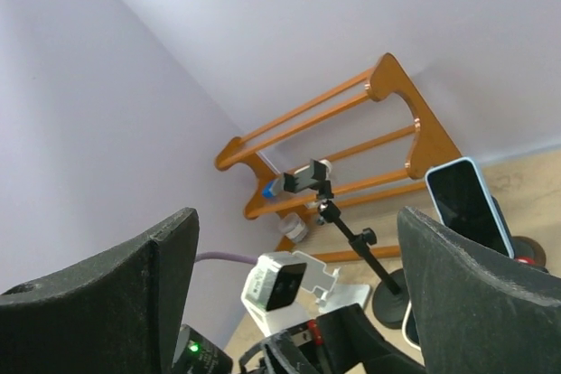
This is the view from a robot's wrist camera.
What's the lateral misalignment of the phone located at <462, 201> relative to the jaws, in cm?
The left/right gap between the gripper fingers and the phone located at <462, 201> measures 22.1 centimetres right.
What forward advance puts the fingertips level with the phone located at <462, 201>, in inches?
Counting only the direction the gripper points, the phone located at <462, 201> is ahead of the jaw tips by 8.8 inches.
